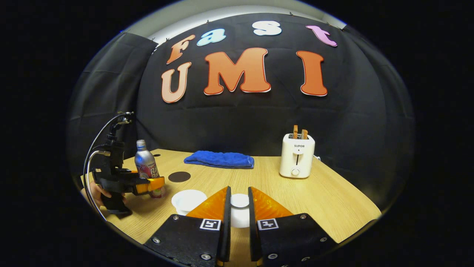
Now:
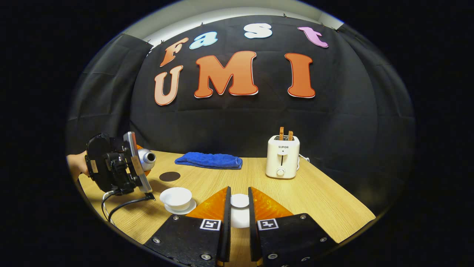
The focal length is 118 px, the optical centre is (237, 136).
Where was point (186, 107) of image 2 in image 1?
[195, 105]
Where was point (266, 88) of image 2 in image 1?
[279, 86]
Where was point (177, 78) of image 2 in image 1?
[186, 75]
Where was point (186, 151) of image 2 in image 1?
[195, 149]
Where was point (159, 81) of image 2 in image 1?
[166, 78]
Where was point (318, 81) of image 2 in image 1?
[329, 79]
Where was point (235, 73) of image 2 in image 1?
[247, 70]
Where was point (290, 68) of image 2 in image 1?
[302, 66]
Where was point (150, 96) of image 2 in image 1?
[157, 93]
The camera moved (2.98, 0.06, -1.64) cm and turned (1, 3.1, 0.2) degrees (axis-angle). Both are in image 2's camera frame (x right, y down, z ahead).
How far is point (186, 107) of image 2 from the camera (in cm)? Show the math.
In image 1: (195, 105)
Lens distortion: too large to triangulate
Depth ~ 68.9 cm
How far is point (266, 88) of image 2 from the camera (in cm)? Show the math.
In image 1: (279, 86)
Lens distortion: too large to triangulate
Depth ~ 54.1 cm
